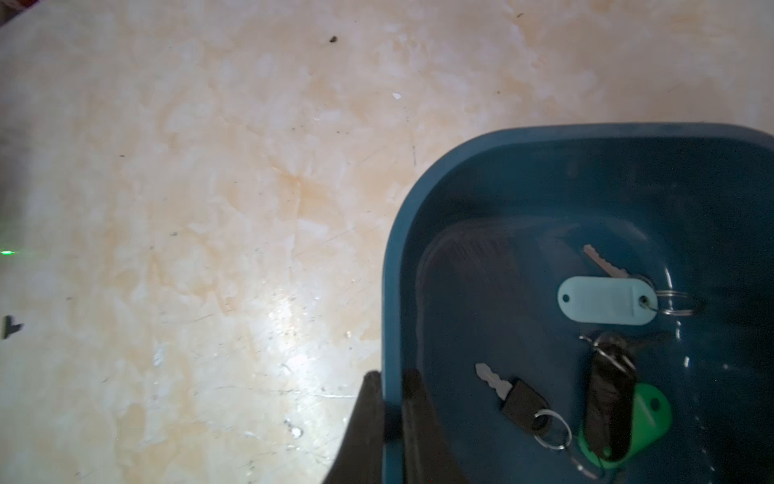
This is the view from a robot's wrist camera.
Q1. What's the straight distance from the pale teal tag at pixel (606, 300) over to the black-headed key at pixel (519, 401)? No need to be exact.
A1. approx 7 cm

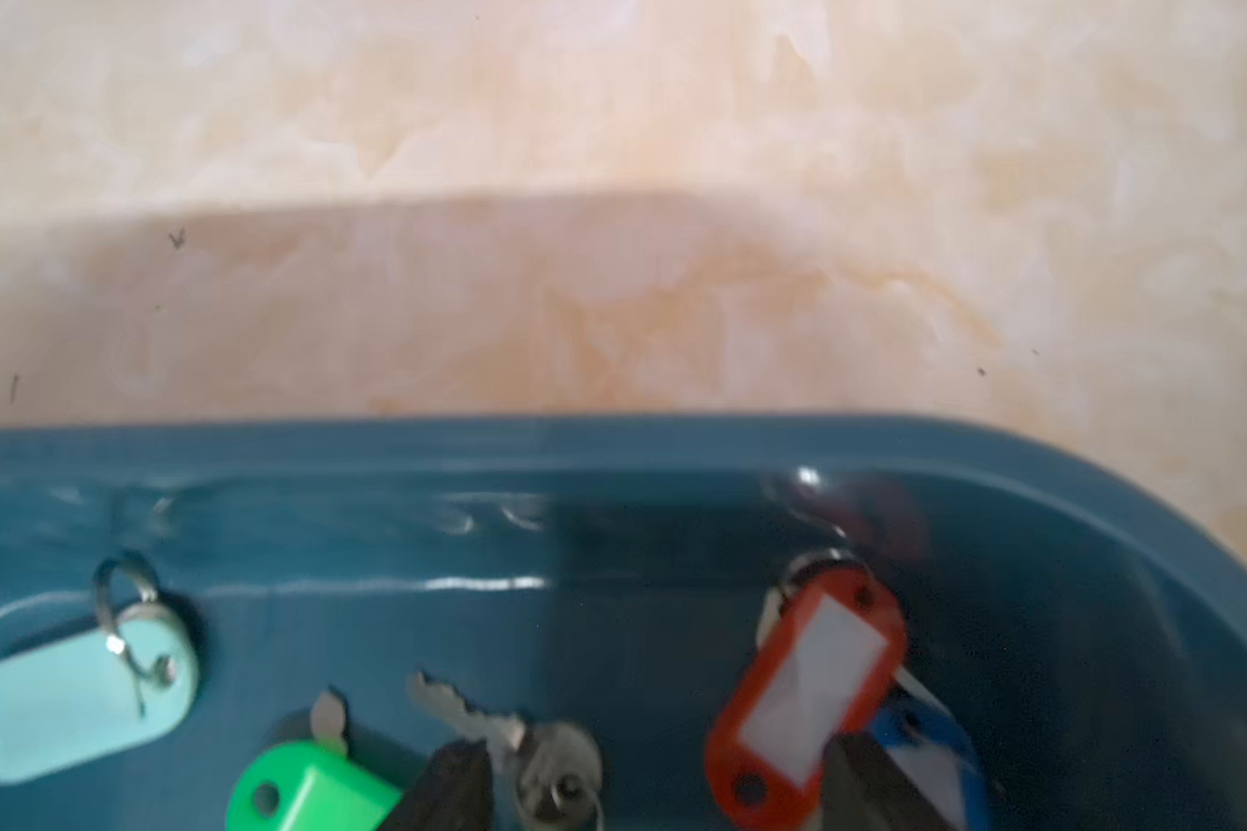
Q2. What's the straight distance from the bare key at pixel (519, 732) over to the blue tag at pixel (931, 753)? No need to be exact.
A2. approx 8 cm

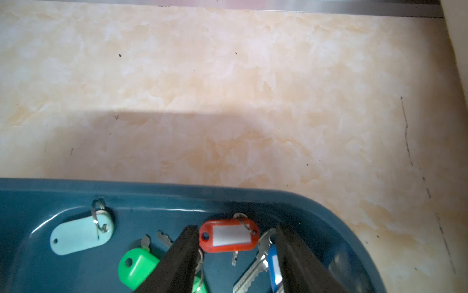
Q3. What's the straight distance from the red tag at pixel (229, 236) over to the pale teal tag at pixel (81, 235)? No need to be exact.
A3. approx 12 cm

